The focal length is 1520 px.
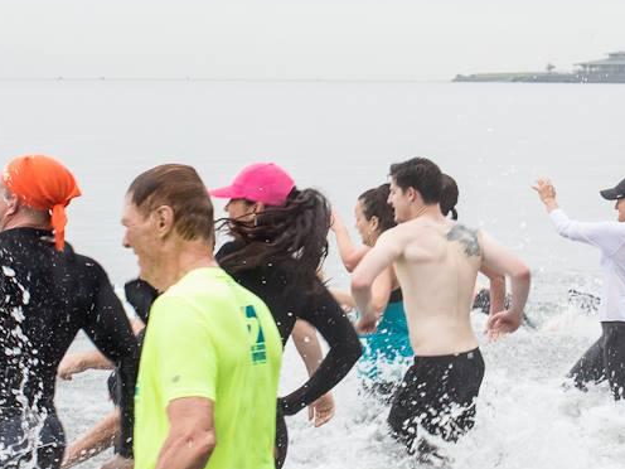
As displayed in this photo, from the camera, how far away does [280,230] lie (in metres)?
6.26

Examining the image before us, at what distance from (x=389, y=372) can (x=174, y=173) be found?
4.99 meters

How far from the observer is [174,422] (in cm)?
394

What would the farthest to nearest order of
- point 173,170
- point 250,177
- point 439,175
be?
point 439,175
point 250,177
point 173,170

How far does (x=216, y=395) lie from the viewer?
13.3ft

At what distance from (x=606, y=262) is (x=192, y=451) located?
22.3 feet

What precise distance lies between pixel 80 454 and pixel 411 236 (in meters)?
2.36

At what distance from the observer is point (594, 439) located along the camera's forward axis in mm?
10212

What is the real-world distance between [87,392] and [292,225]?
8.19 metres

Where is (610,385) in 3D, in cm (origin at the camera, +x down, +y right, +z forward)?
(106, 210, 1063)

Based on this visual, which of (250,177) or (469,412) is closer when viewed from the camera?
(250,177)

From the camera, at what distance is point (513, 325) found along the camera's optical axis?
9271mm

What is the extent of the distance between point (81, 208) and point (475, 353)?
1254 inches

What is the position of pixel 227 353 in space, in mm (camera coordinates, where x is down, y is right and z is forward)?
(314, -222, 4068)

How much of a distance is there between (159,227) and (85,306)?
151 cm

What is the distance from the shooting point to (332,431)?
965 centimetres

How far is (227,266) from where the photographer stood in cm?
630

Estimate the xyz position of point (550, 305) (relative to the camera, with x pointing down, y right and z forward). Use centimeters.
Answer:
(94, 311, 1980)

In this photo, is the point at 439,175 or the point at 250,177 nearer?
the point at 250,177

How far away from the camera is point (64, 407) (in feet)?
43.4

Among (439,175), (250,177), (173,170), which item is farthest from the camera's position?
(439,175)

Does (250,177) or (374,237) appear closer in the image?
(250,177)

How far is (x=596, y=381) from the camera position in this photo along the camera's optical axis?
35.1ft
